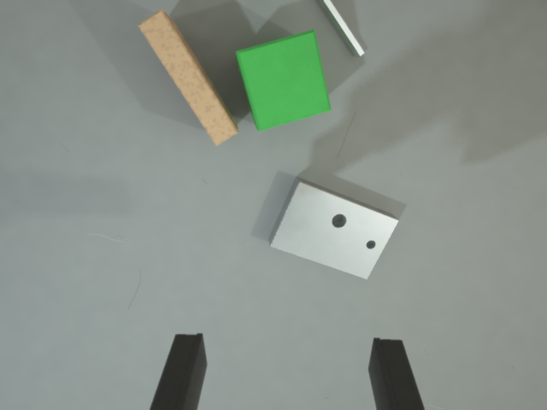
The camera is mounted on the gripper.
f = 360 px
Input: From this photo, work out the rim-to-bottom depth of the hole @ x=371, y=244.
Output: ~0.5 centimeters.
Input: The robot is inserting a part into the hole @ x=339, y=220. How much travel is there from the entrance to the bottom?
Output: ~0.9 centimeters.
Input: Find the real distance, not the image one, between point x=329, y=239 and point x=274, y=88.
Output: ~9.7 centimeters.
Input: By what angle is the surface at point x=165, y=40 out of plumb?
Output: ~90°.
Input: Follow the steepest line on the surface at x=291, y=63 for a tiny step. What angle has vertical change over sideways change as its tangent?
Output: ~0°.
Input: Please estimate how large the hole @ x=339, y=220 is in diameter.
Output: ~0.9 centimeters.
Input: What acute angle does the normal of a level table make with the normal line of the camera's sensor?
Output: ~19°.
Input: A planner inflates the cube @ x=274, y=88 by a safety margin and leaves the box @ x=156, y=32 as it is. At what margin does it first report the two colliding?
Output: ~0.9 centimeters.
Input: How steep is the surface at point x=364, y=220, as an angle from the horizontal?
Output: ~0°.
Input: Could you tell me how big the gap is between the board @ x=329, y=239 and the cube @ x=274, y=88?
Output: ~3.6 centimeters.
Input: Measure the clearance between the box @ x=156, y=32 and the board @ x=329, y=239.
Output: ~4.5 centimeters.
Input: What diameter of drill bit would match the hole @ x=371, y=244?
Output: ~0.6 centimeters.
